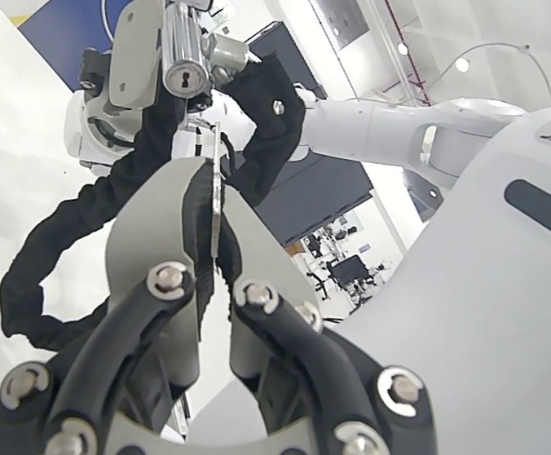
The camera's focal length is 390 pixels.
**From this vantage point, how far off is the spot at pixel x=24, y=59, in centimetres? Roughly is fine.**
56 centimetres

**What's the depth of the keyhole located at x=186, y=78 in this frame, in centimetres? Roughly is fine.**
15 centimetres

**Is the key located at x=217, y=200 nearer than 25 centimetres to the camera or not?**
yes

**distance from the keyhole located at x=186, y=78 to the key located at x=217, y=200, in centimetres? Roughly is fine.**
7 centimetres

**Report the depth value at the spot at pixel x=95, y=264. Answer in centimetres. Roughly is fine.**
46 centimetres

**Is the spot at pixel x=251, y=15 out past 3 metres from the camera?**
yes

